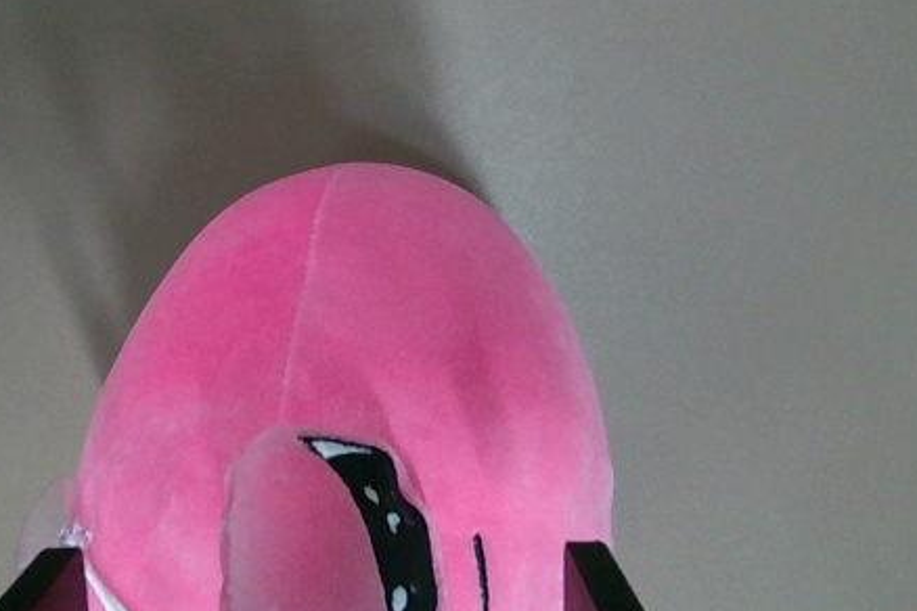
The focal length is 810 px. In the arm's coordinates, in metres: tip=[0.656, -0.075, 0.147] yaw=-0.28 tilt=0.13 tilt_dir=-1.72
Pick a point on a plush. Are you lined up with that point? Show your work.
Plush: pixel (325, 499)
Going straight down, the gripper lands at: (326, 557)
Gap right in the image ≈ 0.001 m
Gap up in the image ≈ 0.019 m
Image right, in the arm's axes = (cos(yaw), sin(yaw)) = (cos(-0.28), sin(-0.28)) = (0.961, -0.276)
Image up, in the arm's axes = (-sin(yaw), cos(yaw)) = (0.276, 0.961)
Move = gap right * image right + gap up * image up = 0.001 * (0.961, -0.276) + 0.019 * (0.276, 0.961) = (0.006, 0.018) m
Target = tip + move = (0.656, -0.075) + (0.006, 0.018) = (0.662, -0.057) m
Distance to move = sqrt(0.006^2 + 0.018^2) = 0.019 m
Lined up (within 0.02 m)? 0.019 < 0.02, so yes
